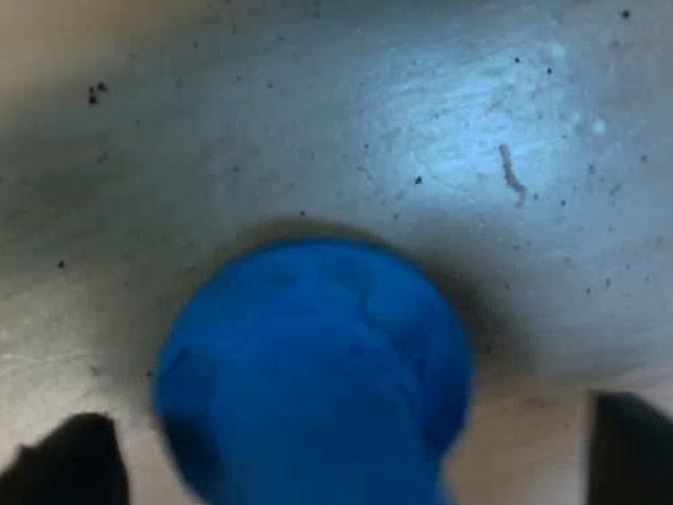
Q1. Guess how far the surface at (147,379) is from the lens. Tell me briefly.
A1. Depth: 135 millimetres.

Q2. Guess how far the blue tamper @ (313,404) is from the lens. Tell me briefly.
A2. Depth: 92 millimetres.

Q3. Guess how far the wooden table @ (296,111) is from the lens. Tell me briefly.
A3. Depth: 127 millimetres.

Q4. Guess how far the surface at (129,272) is from the lens. Tell me briefly.
A4. Depth: 131 millimetres.

Q5. Guess how far the surface at (248,191) is from the lens. Tell me briefly.
A5. Depth: 129 millimetres.

